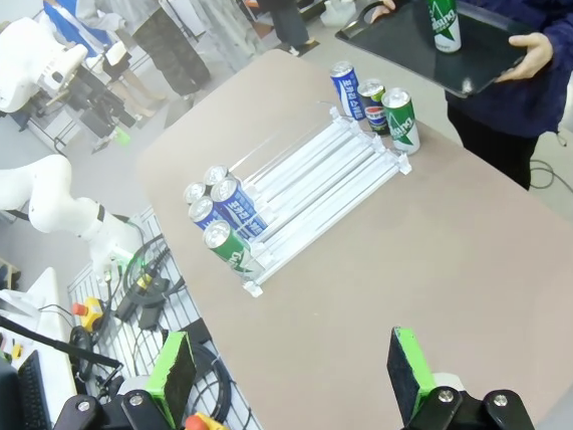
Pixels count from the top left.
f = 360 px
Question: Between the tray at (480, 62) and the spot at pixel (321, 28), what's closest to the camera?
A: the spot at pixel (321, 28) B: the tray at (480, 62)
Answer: B

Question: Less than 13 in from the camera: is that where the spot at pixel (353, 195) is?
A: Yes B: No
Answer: B

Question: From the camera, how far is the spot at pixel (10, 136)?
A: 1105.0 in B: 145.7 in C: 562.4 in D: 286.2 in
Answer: B

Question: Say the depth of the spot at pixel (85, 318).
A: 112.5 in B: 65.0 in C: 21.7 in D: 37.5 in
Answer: D

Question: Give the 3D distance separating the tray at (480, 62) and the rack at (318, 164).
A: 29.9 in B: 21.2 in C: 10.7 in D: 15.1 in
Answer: D

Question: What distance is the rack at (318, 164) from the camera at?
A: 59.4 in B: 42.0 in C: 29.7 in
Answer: C

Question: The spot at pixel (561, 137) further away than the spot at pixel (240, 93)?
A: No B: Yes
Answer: B

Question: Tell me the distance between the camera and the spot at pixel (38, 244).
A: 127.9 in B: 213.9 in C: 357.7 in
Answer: A

